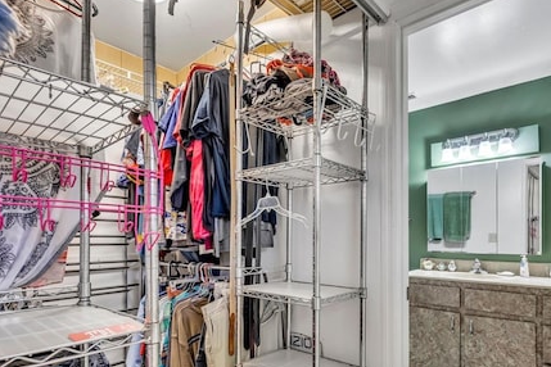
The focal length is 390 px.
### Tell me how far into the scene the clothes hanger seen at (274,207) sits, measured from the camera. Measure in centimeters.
approximately 172.2 centimeters

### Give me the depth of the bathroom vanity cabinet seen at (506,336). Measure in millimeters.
approximately 2523 millimeters

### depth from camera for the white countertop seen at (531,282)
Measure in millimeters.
approximately 2553 millimeters

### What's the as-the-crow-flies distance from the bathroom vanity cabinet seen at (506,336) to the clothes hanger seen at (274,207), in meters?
approximately 1.837 meters

